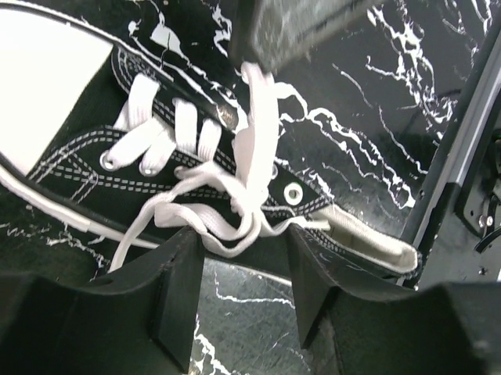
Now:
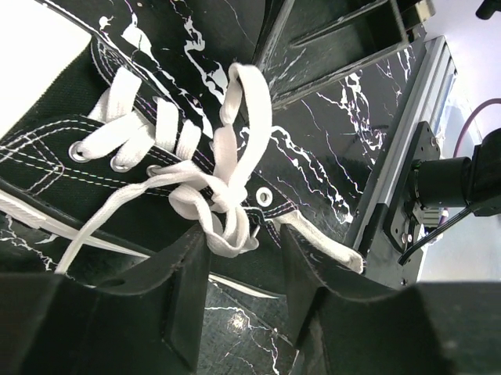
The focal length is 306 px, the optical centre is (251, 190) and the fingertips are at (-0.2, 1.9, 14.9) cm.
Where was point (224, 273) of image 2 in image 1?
[264, 267]
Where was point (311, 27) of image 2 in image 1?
out of view
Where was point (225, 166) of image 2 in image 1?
[244, 167]
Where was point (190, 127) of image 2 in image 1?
[210, 127]
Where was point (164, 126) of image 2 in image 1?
[183, 128]
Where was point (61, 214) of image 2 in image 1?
[103, 218]
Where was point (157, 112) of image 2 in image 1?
[175, 116]
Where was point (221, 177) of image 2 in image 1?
[242, 178]
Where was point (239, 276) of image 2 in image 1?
[280, 270]
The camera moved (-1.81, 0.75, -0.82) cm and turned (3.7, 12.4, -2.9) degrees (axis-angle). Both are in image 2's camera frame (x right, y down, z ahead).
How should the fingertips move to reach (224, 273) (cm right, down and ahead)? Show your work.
In image 1: (264, 267)
Lens distortion: small
Without the rotation = (264, 267) rotated by (-3.7, -12.4, 2.9) degrees = (192, 289)
Disparity in x = 192 - 224 = -32 px
Pixels from centre = 192 - 251 = -59 px
Depth = (focal length * move right - pixels from centre * move ahead) / disparity = (306 * (-1.81) - (-59) * (-0.82)) / (-32) = (-553.86 - 48.38) / (-32) = -602.24 / (-32) = 18.8 cm
Right of the camera = (x - centre x) * depth / focal length = (224 - 251) * 18.8 / 306 = -1.7 cm
Down from the camera = (y - centre y) * depth / focal length = (273 - 190) * 18.8 / 306 = 5.1 cm
Offset = (right, down, depth) - fingertips = (-1.7, 5.1, 18.8) - (-0.2, 1.9, 14.9) = (-1.5, 3.2, 3.9) cm
Between the fingers? no
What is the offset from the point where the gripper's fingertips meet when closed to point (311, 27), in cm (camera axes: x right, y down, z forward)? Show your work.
In image 1: out of view, so can't triangulate
Depth by eye: about 13.9 cm
Right of the camera = (x - centre x) * depth / focal length = (311 - 251) * 13.9 / 306 = 2.7 cm
Down from the camera = (y - centre y) * depth / focal length = (27 - 190) * 13.9 / 306 = -7.4 cm
Offset = (right, down, depth) - fingertips = (2.7, -7.4, 13.9) - (-0.2, 1.9, 14.9) = (2.9, -9.3, -1.0) cm
Between the fingers? no
